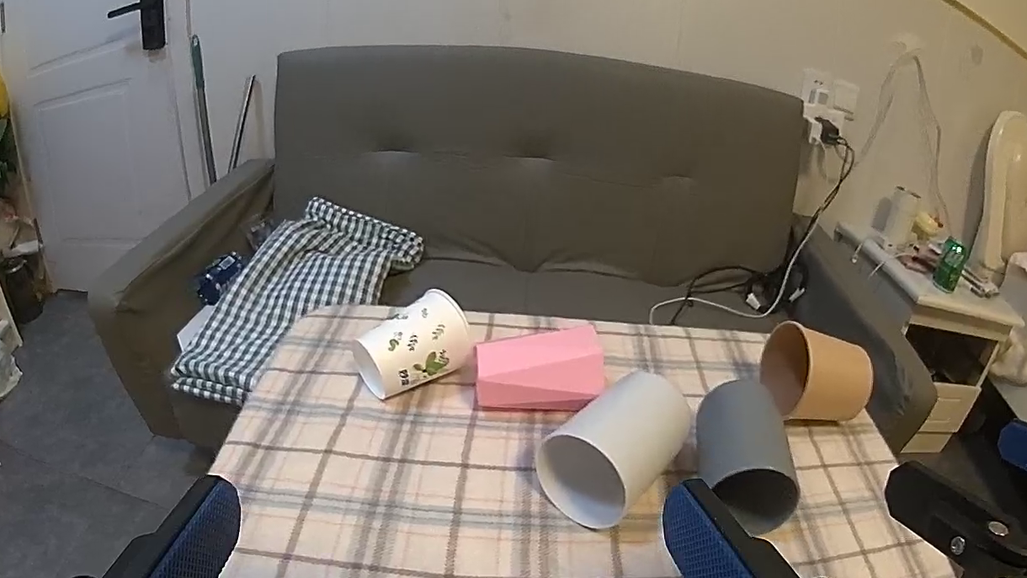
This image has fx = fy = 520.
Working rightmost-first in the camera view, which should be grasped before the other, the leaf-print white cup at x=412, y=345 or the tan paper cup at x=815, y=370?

the tan paper cup

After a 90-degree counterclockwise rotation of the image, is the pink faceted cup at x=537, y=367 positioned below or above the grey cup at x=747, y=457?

below

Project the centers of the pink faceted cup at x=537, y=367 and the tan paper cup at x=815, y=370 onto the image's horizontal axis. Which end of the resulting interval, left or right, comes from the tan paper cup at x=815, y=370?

right

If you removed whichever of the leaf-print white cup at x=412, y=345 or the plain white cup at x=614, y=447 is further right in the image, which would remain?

the leaf-print white cup

